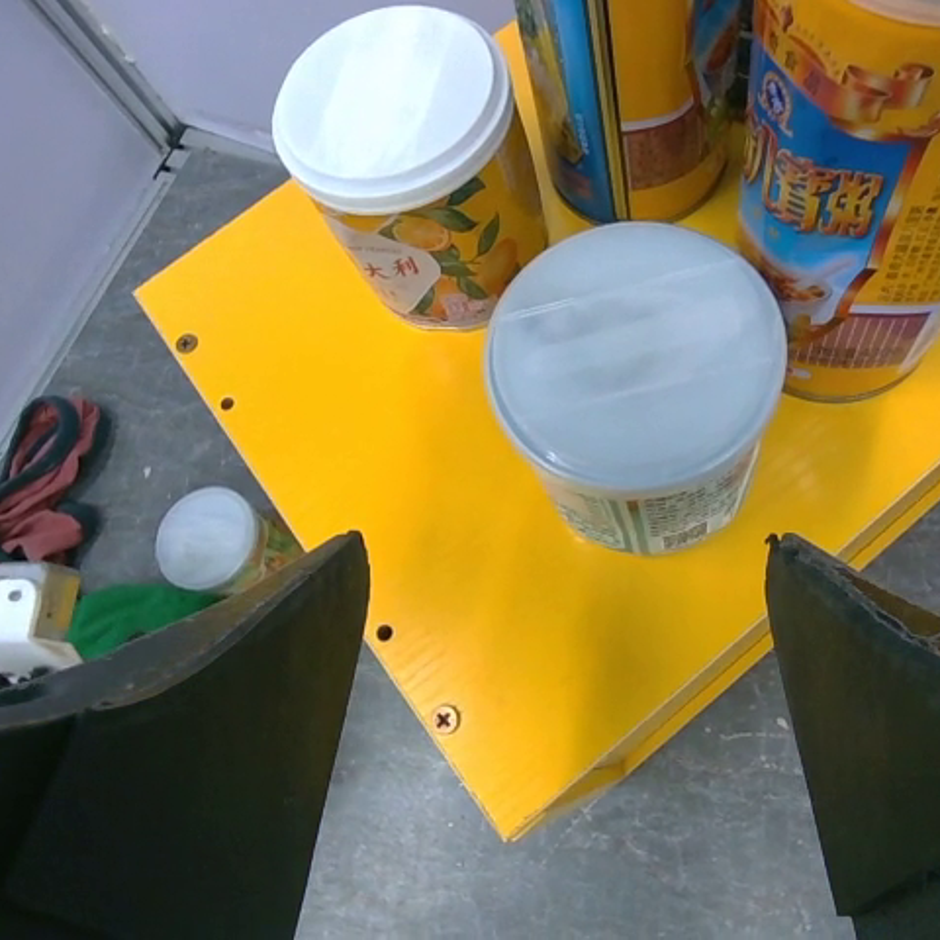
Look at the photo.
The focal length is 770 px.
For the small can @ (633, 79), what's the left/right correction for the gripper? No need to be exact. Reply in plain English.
Measured left/right from the fingertips, the small can @ (633, 79) sits 2 cm right.
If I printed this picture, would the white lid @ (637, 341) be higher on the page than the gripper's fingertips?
Yes.
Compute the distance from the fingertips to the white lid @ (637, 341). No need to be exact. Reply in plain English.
Measured from the fingertips, the white lid @ (637, 341) is 5 cm away.
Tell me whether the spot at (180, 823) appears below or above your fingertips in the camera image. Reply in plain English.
The spot at (180, 823) appears below the fingertips in the camera image.
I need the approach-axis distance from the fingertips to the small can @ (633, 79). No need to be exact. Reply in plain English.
Moving straight along its axis, the tool tip reaches the level of the small can @ (633, 79) after 13 cm.
